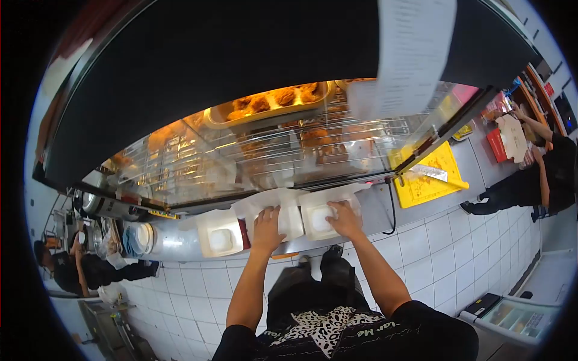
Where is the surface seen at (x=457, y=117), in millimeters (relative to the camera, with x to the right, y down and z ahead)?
(267, -111, 239)

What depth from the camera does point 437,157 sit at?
663mm

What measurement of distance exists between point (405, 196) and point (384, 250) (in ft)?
3.100

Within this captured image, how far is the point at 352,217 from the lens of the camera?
52.2cm

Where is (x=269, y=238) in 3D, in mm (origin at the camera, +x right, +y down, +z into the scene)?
(-113, 166, 494)

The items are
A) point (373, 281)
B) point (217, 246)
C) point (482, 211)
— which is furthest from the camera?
point (482, 211)

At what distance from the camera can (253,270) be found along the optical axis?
15.99 inches

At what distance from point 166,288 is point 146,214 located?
1551mm

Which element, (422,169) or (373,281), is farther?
(422,169)

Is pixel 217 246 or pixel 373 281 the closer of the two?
pixel 373 281

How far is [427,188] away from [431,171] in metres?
0.077

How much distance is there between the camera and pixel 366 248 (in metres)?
0.441

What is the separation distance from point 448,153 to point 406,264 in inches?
42.84

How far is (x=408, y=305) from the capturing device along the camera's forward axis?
28.9 cm

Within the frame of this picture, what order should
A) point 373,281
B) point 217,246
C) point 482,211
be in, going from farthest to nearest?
point 482,211 → point 217,246 → point 373,281

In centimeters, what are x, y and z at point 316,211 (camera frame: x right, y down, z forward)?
(2.3, 11.0, 63.0)

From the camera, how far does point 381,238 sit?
1.398 m

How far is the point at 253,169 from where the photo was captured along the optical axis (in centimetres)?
57.5

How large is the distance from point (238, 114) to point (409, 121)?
40.4 cm

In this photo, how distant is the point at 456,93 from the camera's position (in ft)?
0.749

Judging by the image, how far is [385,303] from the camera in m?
0.356

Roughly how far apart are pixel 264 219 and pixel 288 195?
0.114m
